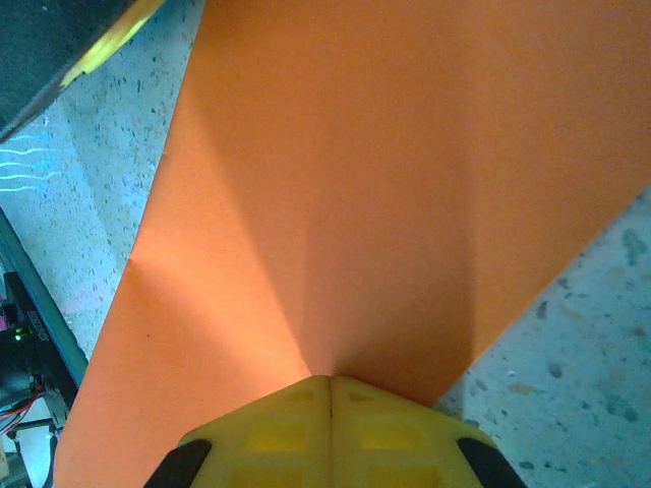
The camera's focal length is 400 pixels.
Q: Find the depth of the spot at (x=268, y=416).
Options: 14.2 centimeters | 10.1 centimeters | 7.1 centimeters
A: 7.1 centimeters
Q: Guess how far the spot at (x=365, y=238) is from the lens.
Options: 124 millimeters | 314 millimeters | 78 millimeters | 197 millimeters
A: 78 millimeters
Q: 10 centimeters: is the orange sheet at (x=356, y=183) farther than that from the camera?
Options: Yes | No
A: No
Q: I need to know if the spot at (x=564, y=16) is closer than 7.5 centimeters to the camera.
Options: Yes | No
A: Yes
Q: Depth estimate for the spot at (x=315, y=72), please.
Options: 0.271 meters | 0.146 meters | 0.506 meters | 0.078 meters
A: 0.078 meters
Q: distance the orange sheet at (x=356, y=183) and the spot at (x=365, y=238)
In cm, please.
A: 1.1 centimeters
